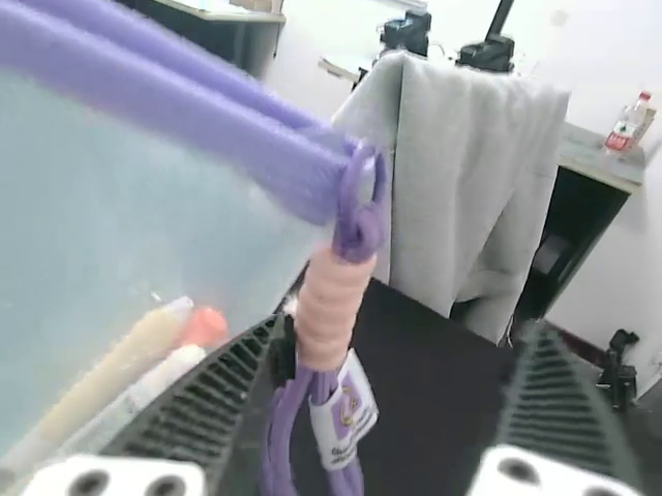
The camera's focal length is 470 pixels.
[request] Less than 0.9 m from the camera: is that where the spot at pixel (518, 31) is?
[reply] no
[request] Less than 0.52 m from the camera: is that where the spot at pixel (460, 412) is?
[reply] yes
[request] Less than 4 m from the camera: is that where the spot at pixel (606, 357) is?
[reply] yes
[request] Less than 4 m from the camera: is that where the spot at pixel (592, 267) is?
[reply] yes
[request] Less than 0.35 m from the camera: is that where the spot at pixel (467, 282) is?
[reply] no
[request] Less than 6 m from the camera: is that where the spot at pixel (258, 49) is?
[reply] yes
